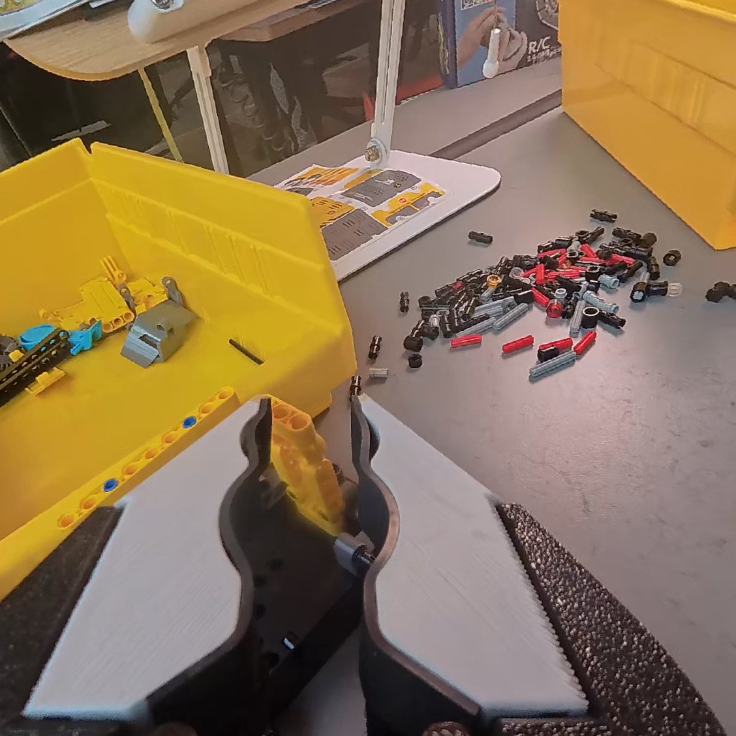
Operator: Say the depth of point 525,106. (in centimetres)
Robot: 56 cm
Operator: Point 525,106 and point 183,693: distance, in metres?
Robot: 0.59 m
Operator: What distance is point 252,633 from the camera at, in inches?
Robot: 3 in
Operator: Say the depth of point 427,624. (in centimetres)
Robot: 7 cm
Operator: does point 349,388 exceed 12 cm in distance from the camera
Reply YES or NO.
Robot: YES
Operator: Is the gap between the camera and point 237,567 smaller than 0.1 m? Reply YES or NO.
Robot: YES
